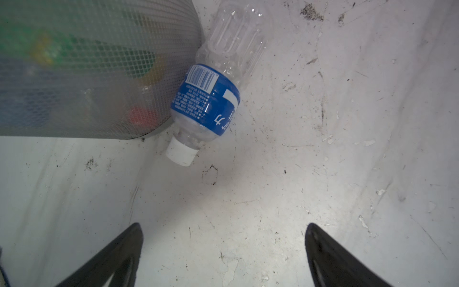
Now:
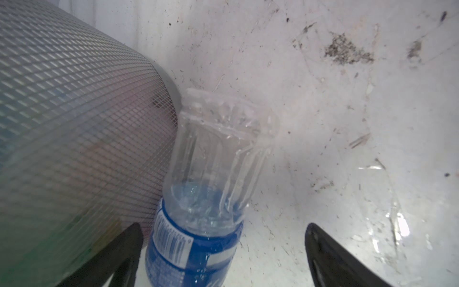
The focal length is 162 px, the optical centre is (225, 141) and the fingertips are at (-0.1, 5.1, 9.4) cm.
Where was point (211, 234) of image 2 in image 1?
[229, 78]
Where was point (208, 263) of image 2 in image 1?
[224, 95]
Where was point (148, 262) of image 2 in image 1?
[180, 96]
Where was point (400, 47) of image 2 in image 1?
[335, 15]
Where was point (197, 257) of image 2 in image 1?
[219, 88]
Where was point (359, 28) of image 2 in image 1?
[318, 2]
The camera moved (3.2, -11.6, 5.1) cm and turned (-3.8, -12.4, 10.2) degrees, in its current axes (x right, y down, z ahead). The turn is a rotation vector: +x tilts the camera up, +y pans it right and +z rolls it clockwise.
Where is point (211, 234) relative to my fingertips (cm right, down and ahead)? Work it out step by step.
Match in image 1: (229, 78)
Lens distortion: small
With the camera's turn undone = (229, 78) rotated by (3.8, 12.4, -10.2) degrees = (252, 61)
Parallax in y = 61 − 234 = -173 px
Pixels from centre = 61 − 141 = -80 px
Depth = (focal length × move down − pixels from centre × move ahead) ÷ parallax = (162 × (-11.6) − (-80) × 5.1) ÷ (-173) = (-1879.2 − (-408)) ÷ (-173) = -1471.2 ÷ (-173) = 8.5 cm
Right of the camera ≈ -0.7 cm
Down from the camera ≈ 4.6 cm
Offset = (right, down, depth) − fingertips = (-0.7, 4.6, 8.5) − (-0.1, 5.1, 9.4) = (-0.6, -0.5, -0.9) cm
Between the fingers? yes
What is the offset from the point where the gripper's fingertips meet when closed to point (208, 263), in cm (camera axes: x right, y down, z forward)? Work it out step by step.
Match in image 1: (224, 95)
Lens distortion: small
With the camera's turn undone = (224, 95) rotated by (3.8, 12.4, -10.2) degrees = (250, 80)
Parallax in y = 80 − 263 = -183 px
Pixels from centre = 80 − 141 = -61 px
Depth = (focal length × move down − pixels from centre × move ahead) ÷ parallax = (162 × (-11.6) − (-61) × 5.1) ÷ (-183) = (-1879.2 − (-311.1)) ÷ (-183) = -1568.1 ÷ (-183) = 8.6 cm
Right of the camera ≈ -0.9 cm
Down from the camera ≈ 6.1 cm
Offset = (right, down, depth) − fingertips = (-0.9, 6.1, 8.6) − (-0.1, 5.1, 9.4) = (-0.8, 1.0, -0.8) cm
Between the fingers? yes
